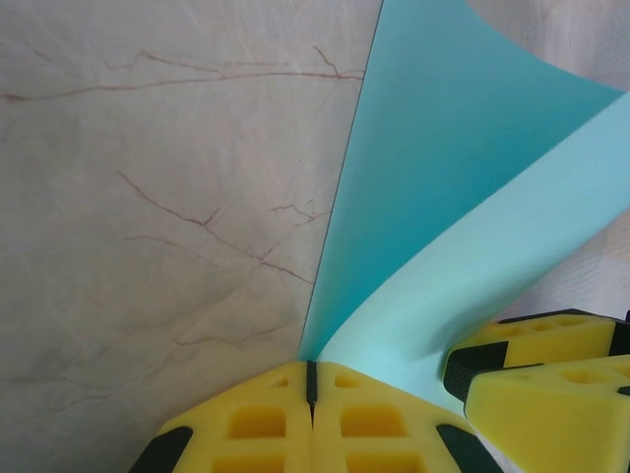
Q: From the camera, how far is the sheet at pixel (443,187)?
A: about 10 centimetres
Q: Could you figure out which of the surface at (312,430) and the surface at (529,371) is farther away?
A: the surface at (529,371)
Q: distance the sheet at pixel (443,187) and the surface at (557,31)
A: about 8 centimetres
Q: The surface at (340,62) is how far from the camera?
A: about 8 centimetres
Q: Answer this for the image: the surface at (74,402) closer to the camera than the surface at (557,31)?
A: yes
Q: How far does the camera sit from the surface at (132,324)?
A: about 6 centimetres
Q: Estimate how far from the lens the surface at (217,192) is.
A: about 7 centimetres
